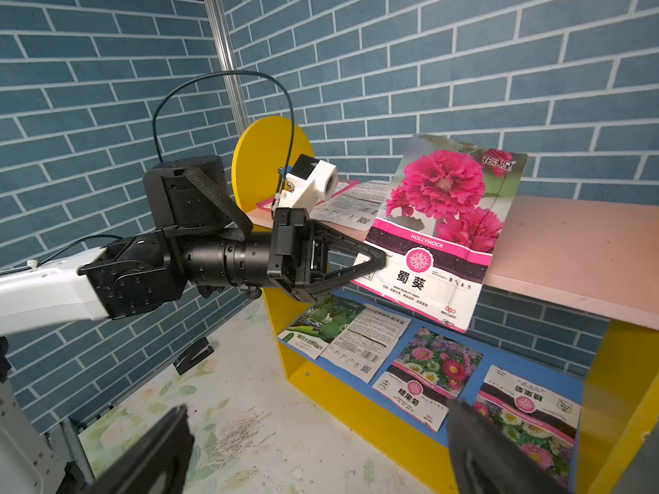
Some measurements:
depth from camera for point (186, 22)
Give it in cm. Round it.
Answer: 72 centimetres
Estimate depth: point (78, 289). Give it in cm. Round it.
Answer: 25 centimetres
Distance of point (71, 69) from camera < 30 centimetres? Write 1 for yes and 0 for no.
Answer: 0
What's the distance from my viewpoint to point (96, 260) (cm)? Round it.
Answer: 26 centimetres
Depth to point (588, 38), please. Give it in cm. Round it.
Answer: 43 centimetres
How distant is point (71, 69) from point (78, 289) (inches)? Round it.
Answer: 22 inches
